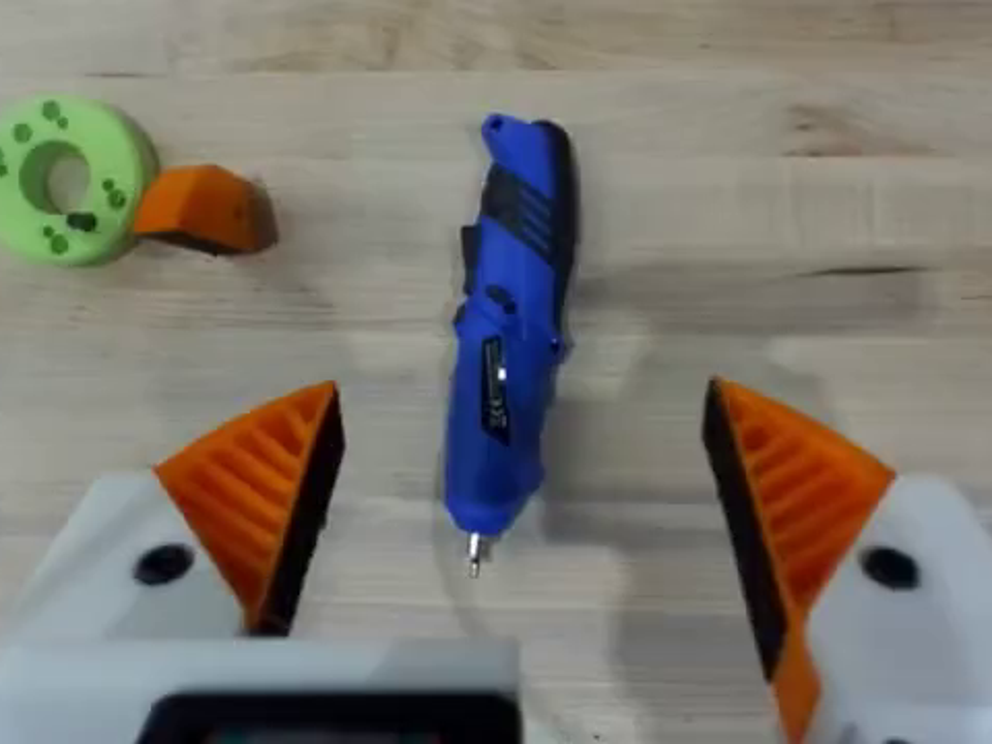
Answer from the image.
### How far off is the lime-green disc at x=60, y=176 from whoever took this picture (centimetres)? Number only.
40.5

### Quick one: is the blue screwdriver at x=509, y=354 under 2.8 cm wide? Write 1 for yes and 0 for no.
0

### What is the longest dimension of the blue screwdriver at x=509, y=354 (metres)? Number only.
0.203

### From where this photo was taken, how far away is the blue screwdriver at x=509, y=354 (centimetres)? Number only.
35.5

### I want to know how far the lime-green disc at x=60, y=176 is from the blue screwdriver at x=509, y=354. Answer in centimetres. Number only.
26.3

